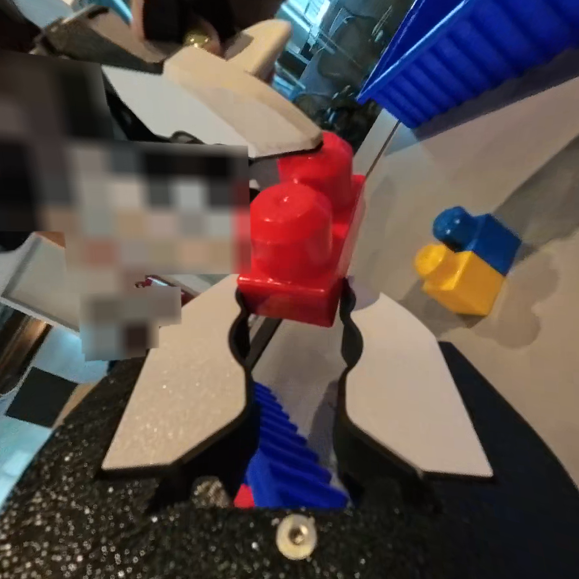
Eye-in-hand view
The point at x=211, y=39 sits 5.2 in from the camera.
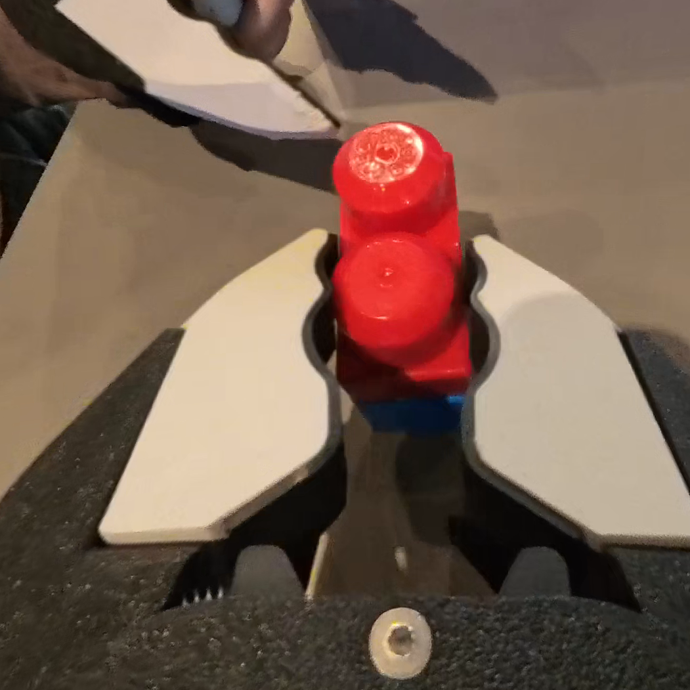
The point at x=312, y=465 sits 2.9 in from the camera.
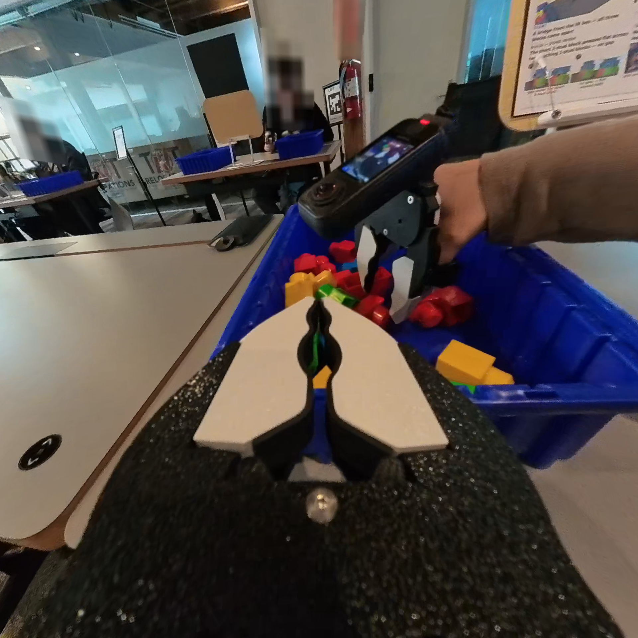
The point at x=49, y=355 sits 15.5 in from the camera.
